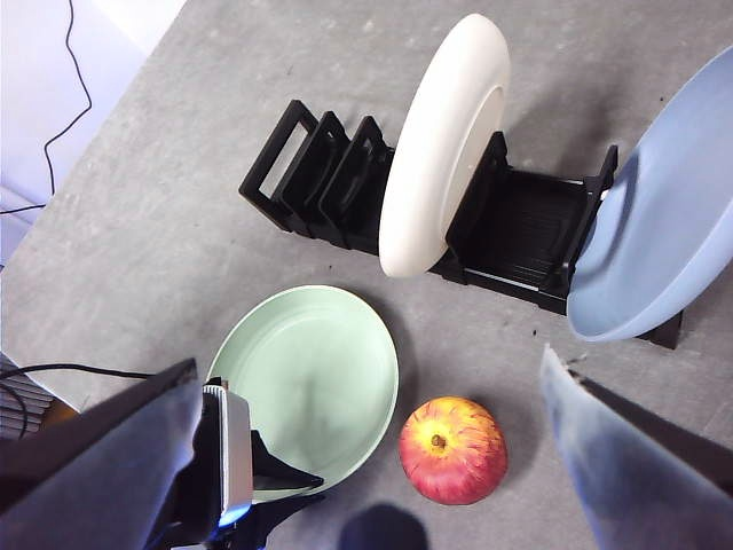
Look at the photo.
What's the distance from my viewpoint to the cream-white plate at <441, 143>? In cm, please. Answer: 31.0 cm
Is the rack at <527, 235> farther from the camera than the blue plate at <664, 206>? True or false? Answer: True
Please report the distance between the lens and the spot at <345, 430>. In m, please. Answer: 0.440 m
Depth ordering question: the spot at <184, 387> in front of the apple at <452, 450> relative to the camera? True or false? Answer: True
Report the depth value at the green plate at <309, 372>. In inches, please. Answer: 18.9 in
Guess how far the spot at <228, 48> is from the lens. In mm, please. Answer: 777 mm
